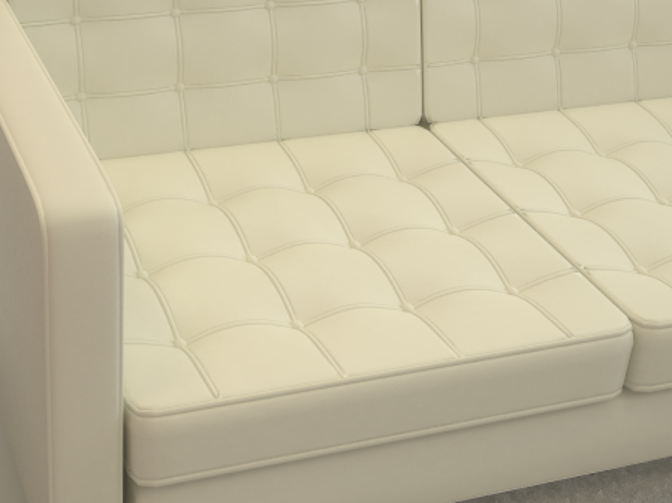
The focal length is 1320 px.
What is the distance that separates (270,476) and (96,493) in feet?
0.83

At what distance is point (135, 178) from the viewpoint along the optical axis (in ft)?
7.48

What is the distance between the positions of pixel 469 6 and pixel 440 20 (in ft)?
0.22

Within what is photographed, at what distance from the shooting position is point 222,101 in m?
2.40

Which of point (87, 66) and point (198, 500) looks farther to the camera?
point (87, 66)

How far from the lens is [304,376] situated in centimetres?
182

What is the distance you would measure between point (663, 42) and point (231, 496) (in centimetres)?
143

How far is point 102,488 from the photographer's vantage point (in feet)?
5.81

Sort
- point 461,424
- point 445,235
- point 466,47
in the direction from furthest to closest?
point 466,47
point 445,235
point 461,424

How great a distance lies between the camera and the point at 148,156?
236 centimetres

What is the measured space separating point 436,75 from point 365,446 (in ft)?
3.01

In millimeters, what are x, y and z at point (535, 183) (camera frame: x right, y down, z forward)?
(354, -123, 2401)

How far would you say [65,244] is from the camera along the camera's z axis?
1569 mm

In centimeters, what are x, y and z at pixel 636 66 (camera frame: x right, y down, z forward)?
(61, -38, 274)

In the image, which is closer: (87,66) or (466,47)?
(87,66)

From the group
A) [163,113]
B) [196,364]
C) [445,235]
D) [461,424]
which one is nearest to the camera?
[196,364]

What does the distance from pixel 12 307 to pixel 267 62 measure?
2.60 feet

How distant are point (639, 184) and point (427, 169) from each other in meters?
0.38

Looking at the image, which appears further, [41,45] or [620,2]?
[620,2]

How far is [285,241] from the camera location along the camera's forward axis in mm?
2152

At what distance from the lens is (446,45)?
8.38 feet

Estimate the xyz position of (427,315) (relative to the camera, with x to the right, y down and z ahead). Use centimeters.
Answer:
(14, 9, 201)

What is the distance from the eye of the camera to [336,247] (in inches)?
84.8
